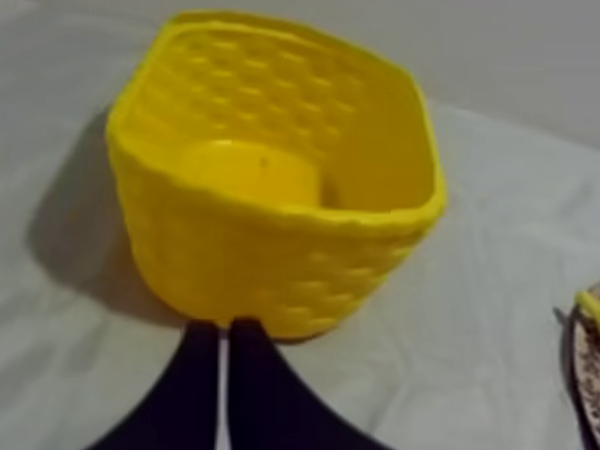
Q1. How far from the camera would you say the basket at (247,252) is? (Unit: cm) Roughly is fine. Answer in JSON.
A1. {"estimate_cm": 32}

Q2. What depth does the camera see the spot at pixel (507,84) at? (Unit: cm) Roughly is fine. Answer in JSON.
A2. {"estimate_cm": 70}

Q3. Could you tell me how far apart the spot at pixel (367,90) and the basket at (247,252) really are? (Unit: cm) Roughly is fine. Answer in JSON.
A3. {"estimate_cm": 22}

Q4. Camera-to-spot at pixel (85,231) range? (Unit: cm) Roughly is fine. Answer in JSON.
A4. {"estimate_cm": 41}

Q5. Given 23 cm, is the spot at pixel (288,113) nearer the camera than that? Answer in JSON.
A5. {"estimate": false}

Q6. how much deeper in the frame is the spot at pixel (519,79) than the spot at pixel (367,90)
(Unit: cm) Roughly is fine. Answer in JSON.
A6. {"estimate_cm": 20}

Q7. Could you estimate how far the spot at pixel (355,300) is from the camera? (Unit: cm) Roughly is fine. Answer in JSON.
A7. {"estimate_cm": 37}

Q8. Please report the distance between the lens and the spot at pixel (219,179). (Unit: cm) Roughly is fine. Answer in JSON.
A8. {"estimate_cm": 49}

